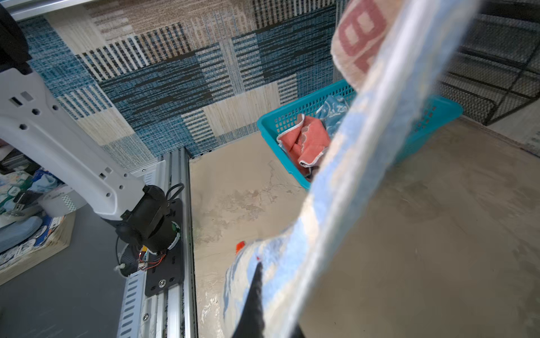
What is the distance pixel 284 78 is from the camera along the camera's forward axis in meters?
0.632

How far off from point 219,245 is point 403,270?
32.7cm

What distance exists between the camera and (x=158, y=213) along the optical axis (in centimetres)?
34.2

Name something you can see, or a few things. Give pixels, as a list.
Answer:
- small orange tag (240, 246)
- lettered towel (350, 181)

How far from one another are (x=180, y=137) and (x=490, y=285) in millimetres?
753

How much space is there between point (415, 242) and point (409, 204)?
0.230 ft

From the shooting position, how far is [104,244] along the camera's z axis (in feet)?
1.456

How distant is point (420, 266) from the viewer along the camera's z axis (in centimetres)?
29.9

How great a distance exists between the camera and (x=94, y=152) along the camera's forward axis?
25.3cm

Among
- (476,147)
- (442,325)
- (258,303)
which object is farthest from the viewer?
(476,147)

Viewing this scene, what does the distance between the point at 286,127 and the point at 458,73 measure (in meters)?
0.442

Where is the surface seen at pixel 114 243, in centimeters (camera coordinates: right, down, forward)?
(-35.4, 16.7, 44.0)

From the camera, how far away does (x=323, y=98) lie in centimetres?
51.5

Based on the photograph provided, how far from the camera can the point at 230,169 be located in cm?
53.4

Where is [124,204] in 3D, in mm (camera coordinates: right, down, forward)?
(-214, 54, 285)

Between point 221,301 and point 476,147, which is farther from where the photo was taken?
point 476,147

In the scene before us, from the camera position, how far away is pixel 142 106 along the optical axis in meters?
0.545

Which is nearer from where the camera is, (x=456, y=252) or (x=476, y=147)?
(x=456, y=252)
